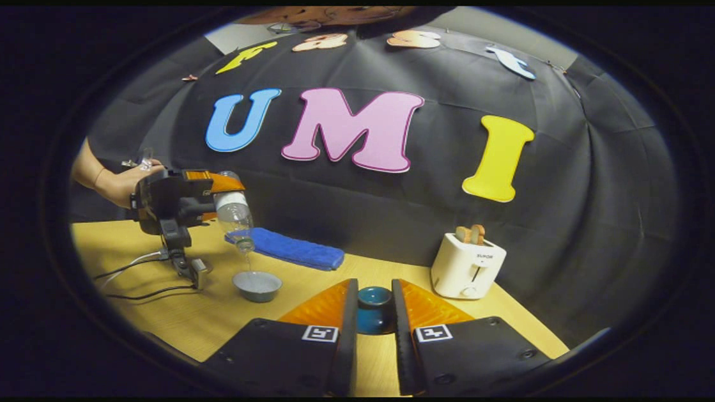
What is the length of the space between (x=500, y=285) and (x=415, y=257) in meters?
0.360

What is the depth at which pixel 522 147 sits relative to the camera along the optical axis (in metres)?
0.390

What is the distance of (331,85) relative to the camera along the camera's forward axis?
485mm

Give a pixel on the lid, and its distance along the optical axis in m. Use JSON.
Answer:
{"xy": [375, 310], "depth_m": 0.106}

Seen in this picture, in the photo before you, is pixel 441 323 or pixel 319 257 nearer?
pixel 441 323

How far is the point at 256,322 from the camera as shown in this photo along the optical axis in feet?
0.201

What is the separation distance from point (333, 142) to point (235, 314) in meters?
0.506

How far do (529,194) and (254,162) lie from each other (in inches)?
35.41

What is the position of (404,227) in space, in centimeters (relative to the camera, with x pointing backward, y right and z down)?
(-52.2, 13.0, 8.3)

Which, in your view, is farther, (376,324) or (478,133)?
(478,133)

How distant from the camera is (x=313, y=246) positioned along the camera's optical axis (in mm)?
543

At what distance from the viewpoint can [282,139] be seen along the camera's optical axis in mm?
537

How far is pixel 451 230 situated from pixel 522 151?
37.5 centimetres

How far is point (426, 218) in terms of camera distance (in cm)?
50.3

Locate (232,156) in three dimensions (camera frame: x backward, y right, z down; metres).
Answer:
(-0.585, -0.471, -0.200)

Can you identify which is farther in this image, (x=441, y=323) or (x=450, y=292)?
(x=450, y=292)

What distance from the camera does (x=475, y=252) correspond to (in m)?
0.315

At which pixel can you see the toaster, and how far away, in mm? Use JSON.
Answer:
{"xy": [466, 264], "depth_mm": 321}

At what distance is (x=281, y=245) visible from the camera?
509 millimetres
